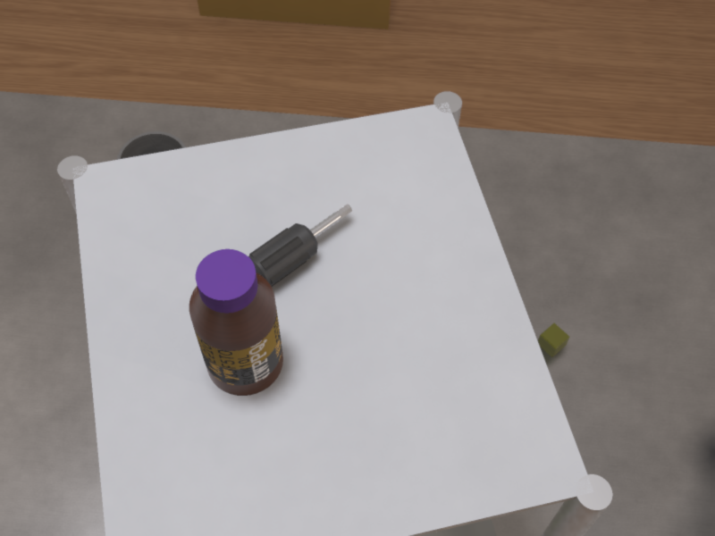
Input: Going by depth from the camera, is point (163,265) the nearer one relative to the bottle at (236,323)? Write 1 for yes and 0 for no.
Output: 0
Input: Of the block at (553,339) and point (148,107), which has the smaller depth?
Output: block at (553,339)
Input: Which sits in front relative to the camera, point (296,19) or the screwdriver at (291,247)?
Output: screwdriver at (291,247)
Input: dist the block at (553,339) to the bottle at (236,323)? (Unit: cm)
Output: 45.0
